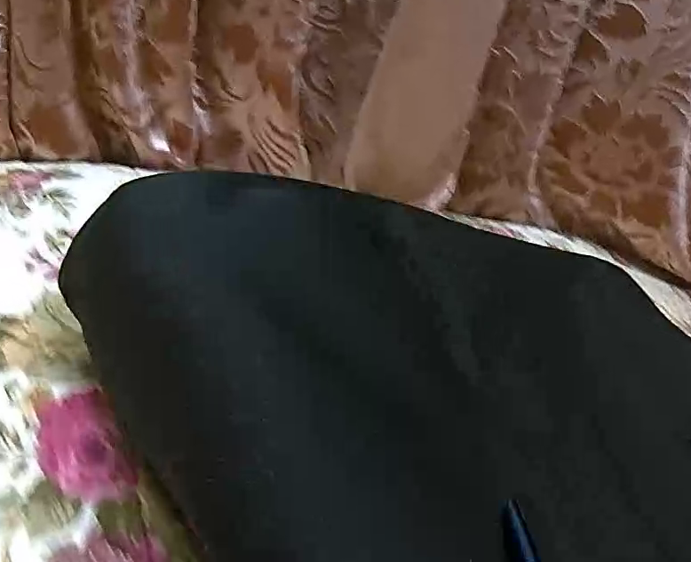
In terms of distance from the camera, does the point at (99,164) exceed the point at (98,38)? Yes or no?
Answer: Yes
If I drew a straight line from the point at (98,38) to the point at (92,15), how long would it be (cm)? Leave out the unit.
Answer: 2.3
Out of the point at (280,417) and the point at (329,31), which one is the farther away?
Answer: point at (329,31)
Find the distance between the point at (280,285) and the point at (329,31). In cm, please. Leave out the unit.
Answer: 44.0
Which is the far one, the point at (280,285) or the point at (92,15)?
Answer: point at (92,15)
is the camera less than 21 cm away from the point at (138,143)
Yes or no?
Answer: No
